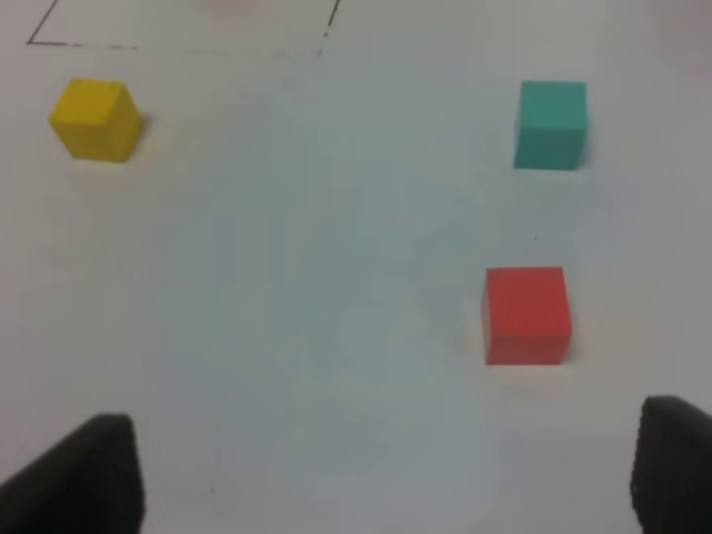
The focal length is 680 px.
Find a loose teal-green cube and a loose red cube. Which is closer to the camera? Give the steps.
Loose teal-green cube: pixel (550, 125), depth ≈ 42.5 cm
Loose red cube: pixel (526, 316), depth ≈ 35.3 cm
Depths: 35.3 < 42.5
Closer to the camera: loose red cube
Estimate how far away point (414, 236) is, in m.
0.43
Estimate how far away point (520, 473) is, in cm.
34.7
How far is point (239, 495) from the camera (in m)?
0.35
